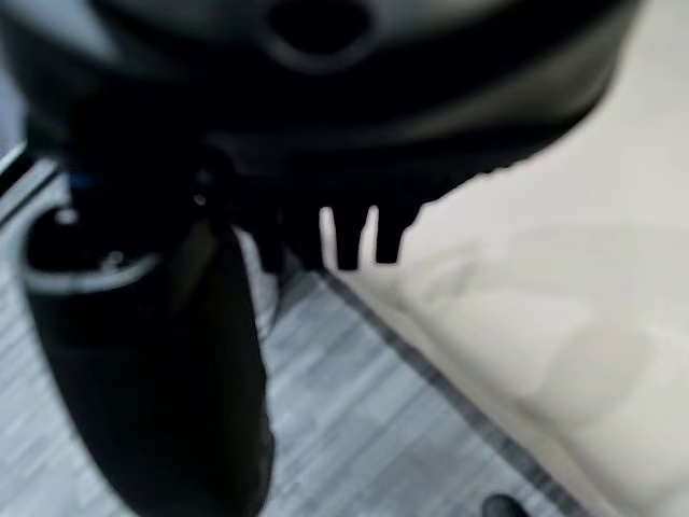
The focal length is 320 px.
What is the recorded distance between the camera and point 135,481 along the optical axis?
0.245ft

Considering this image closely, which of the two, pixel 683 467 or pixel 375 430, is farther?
pixel 375 430

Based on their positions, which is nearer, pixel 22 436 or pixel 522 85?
pixel 522 85

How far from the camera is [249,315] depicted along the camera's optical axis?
0.270ft

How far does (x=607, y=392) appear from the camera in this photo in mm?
166

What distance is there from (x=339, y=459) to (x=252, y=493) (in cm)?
63.9

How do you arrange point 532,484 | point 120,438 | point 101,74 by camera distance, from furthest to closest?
point 532,484 → point 120,438 → point 101,74

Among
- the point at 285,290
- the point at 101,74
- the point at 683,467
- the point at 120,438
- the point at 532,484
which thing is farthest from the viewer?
the point at 285,290

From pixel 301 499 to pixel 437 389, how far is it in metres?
0.344

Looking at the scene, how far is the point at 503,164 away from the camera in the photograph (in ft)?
0.191

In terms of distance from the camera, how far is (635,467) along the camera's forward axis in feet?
0.531

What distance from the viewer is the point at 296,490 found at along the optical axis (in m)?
0.654

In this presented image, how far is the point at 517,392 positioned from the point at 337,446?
0.565 m

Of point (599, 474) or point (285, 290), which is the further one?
point (285, 290)

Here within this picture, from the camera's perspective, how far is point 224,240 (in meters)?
0.072

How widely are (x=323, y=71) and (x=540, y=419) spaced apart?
0.703 ft

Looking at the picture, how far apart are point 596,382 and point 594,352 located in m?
0.015

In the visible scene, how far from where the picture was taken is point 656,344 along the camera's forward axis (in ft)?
0.534

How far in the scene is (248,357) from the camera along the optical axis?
0.082 m

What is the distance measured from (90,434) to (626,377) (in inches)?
8.64

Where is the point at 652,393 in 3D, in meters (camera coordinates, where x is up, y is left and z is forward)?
(-0.061, -0.151, 0.158)

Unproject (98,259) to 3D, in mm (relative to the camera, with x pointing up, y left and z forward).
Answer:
(2, 46, 61)

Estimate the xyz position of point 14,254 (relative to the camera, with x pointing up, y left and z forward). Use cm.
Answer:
(0.3, 5.8, 5.7)
